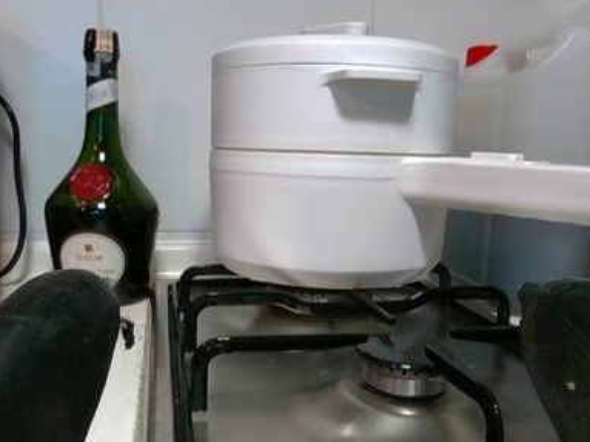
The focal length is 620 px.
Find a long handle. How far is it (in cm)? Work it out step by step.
Location: (493, 184)
Edges: (549, 219), (554, 165)
Size in pixels = √((554 − 549)² + (219 − 165)²) = 54 px
True size ≈ 3.1 cm
Depth = focal length × true size ÷ size in pixels = 620 × 3.1 ÷ 54 = 35.6 cm
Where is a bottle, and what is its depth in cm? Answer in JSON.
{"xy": [100, 213], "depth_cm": 52.2}
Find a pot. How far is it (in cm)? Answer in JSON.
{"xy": [336, 213], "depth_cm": 41.8}
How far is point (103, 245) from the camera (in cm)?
52.4
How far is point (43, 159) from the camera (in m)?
0.62
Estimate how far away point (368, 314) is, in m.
0.44
